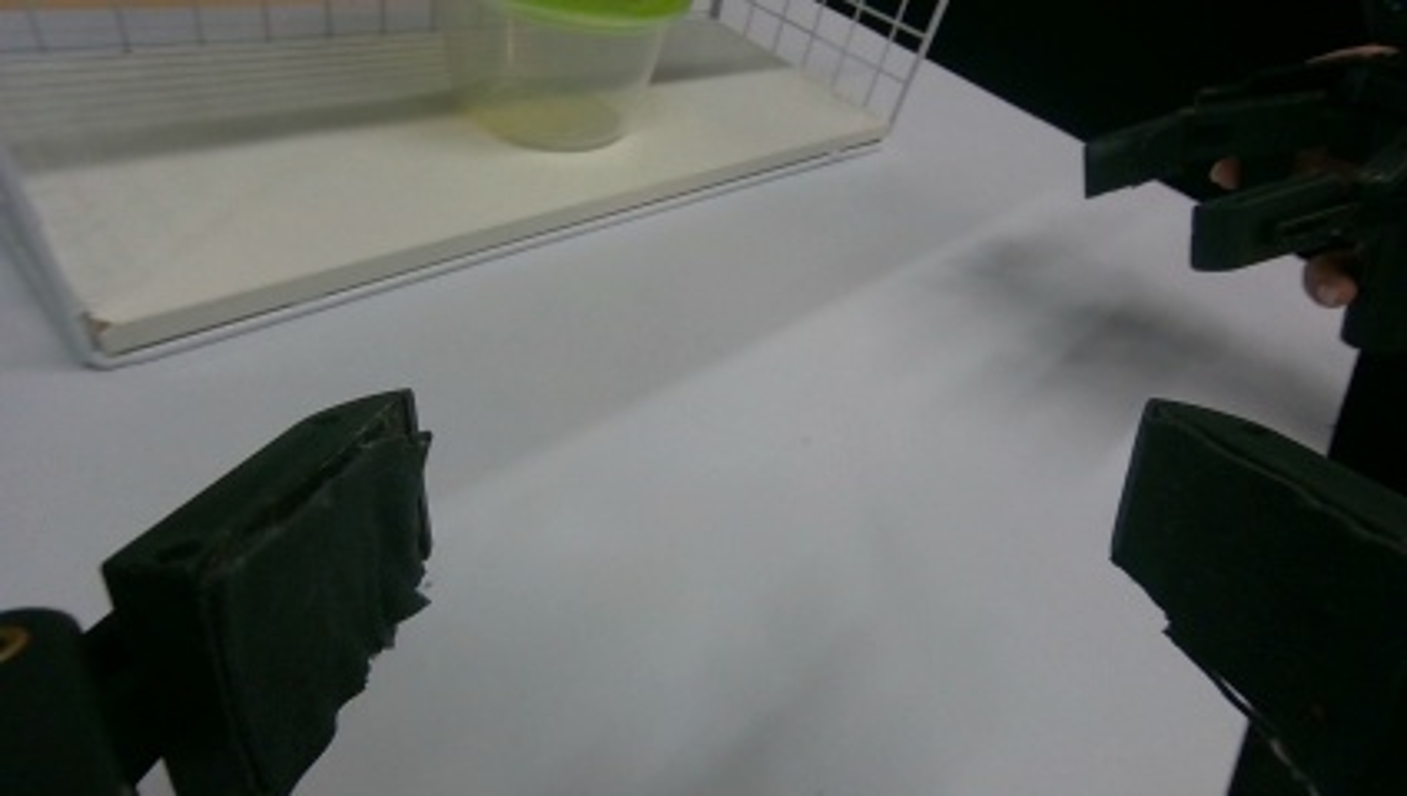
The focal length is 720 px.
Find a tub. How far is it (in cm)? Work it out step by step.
Location: (555, 77)
Endpoints: (456, 76), (652, 76)
Apparent size = 652 − 456 = 196 px
Real size ≈ 8.1 cm
Distance from the camera = focal length × real size ÷ apparent size = 720 × 8.1 ÷ 196 = 29.8 cm
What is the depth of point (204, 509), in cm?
6.1
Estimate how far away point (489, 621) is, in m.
0.168
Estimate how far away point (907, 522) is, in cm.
22.3
